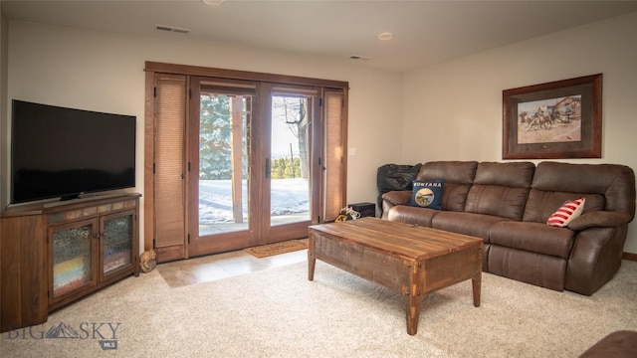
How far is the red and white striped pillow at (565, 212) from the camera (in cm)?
317.0
